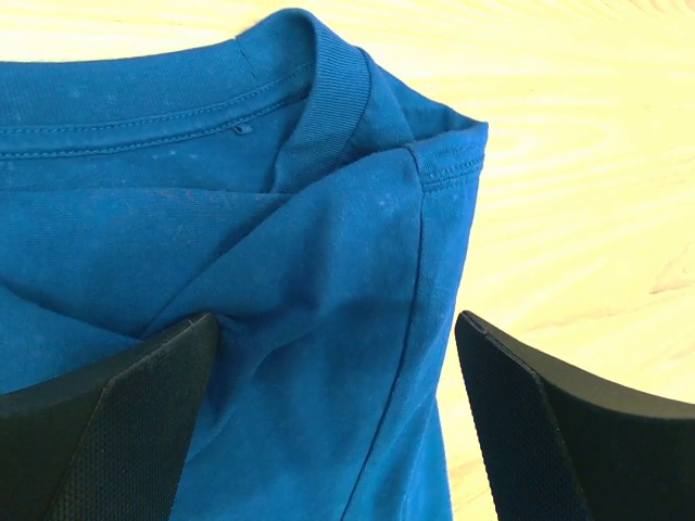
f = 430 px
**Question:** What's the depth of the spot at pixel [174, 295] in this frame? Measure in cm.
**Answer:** Its depth is about 13.3 centimetres.

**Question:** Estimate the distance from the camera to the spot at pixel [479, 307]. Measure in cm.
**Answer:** Approximately 20.7 centimetres.

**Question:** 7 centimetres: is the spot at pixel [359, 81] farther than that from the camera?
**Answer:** yes

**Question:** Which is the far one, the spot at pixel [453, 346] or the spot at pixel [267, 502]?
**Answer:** The spot at pixel [453, 346], I'd say.

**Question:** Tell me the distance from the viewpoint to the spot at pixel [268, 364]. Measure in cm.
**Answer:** The depth is 14.7 centimetres.

